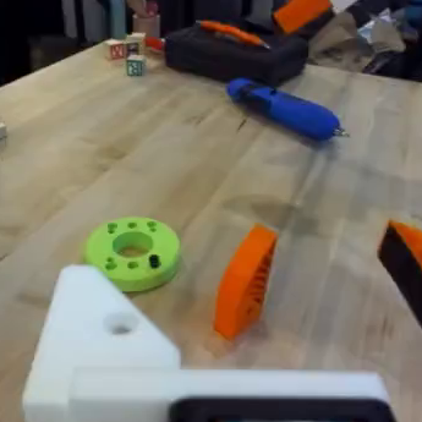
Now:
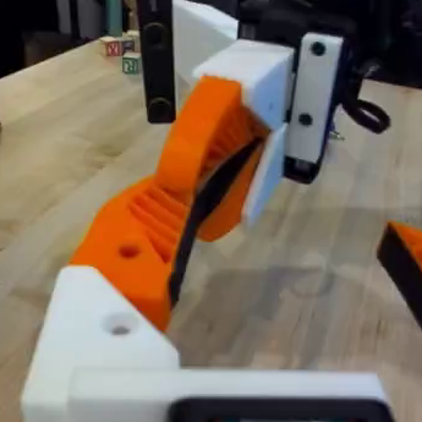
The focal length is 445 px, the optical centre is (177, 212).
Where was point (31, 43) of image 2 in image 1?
[37, 48]
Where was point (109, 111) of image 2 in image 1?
[113, 114]
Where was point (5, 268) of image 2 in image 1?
[10, 273]
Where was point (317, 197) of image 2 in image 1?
[322, 193]
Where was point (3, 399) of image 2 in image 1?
[9, 403]
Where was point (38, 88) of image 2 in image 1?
[42, 93]
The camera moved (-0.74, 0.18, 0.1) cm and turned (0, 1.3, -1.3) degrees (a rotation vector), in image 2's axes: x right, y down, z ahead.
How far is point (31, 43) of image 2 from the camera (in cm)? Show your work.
Same point in image 1: (37, 48)
Lens distortion: small
With the camera's turn undone = (37, 48) rotated by (0, -1.3, 1.3) degrees = (30, 44)
Disparity in x = 30 - 31 = -1 px, too small to triangulate
Depth ≈ 227.2 cm
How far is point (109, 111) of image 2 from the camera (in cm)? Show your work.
Same point in image 1: (113, 114)
Lens distortion: small
With the camera's turn undone = (113, 114) rotated by (0, -1.3, 1.3) degrees = (105, 112)
Disparity in x = 105 - 109 = -4 px, too small to triangulate
Depth ≈ 69.0 cm
